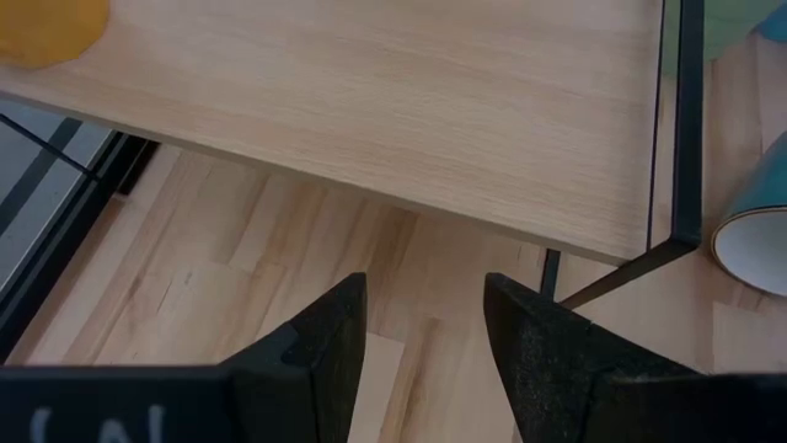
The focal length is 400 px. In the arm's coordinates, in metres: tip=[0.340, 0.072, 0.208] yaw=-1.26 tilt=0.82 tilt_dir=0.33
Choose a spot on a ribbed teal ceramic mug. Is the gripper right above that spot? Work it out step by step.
Ribbed teal ceramic mug: at (750, 238)
Going straight down, the gripper lands at: (415, 380)
Offset right in the picture ~ 0.263 m
Offset up in the picture ~ 0.099 m
Picture right, in the arm's axes = (cos(yaw), sin(yaw)) = (cos(-1.26), sin(-1.26)) = (0.306, -0.952)
Picture up, in the arm's axes = (-sin(yaw), cos(yaw)) = (0.952, 0.306)
Move = offset right * picture right + offset up * picture up = 0.263 * (0.306, -0.952) + 0.099 * (0.952, 0.306) = (0.175, -0.220) m
New position = tip + move = (0.340, 0.072) + (0.175, -0.220) = (0.515, -0.148) m
Length of the move = sqrt(0.175**2 + (-0.220)**2) = 0.281 m
Lined up (within 0.02 m)? 0.281 >= 0.02, so no
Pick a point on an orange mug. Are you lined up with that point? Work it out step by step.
Orange mug: at (51, 28)
Going straight down, the gripper lands at: (415, 380)
Offset right in the picture ~ -0.203 m
Offset up in the picture ~ 0.162 m
Picture right, in the arm's axes = (cos(yaw), sin(yaw)) = (cos(-1.26), sin(-1.26)) = (0.306, -0.952)
Picture up, in the arm's axes = (-sin(yaw), cos(yaw)) = (0.952, 0.306)
Move = offset right * picture right + offset up * picture up = -0.203 * (0.306, -0.952) + 0.162 * (0.952, 0.306) = (0.092, 0.243) m
New position = tip + move = (0.340, 0.072) + (0.092, 0.243) = (0.432, 0.315) m
Length of the move = sqrt(0.092**2 + 0.243**2) = 0.260 m
Lined up (within 0.02 m)? 0.260 >= 0.02, so no
